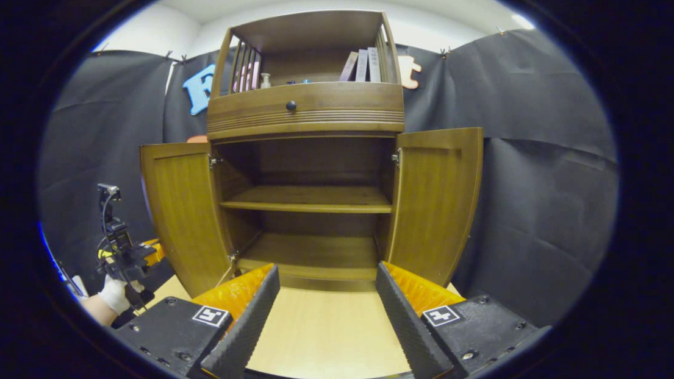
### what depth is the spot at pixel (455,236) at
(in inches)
roughly 9.5in

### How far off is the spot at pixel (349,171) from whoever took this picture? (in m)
roughly 0.907m

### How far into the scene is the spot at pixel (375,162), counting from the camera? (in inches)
roughly 35.3in

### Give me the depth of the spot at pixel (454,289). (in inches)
roughly 22.5in

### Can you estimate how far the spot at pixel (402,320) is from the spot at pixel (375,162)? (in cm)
roughly 85.8cm

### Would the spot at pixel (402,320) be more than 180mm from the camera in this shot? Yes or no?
no

